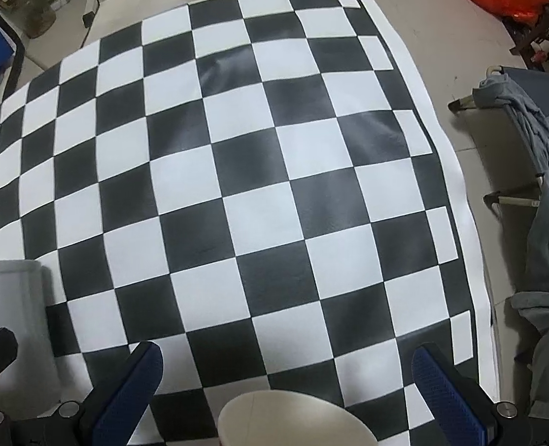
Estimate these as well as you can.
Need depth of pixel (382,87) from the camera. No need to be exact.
About 209 millimetres.

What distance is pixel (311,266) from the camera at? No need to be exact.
About 188 millimetres.

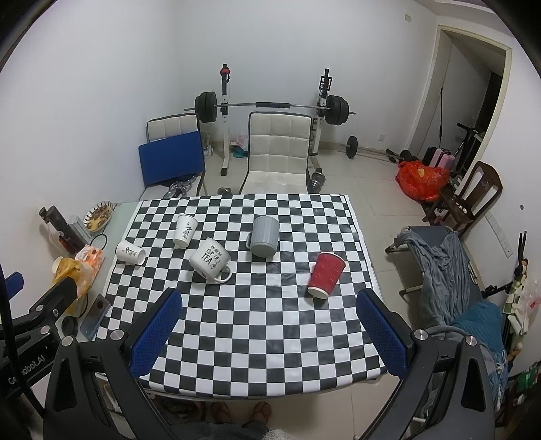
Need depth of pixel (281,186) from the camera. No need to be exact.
About 1348 millimetres.

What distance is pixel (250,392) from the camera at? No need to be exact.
About 394 millimetres.

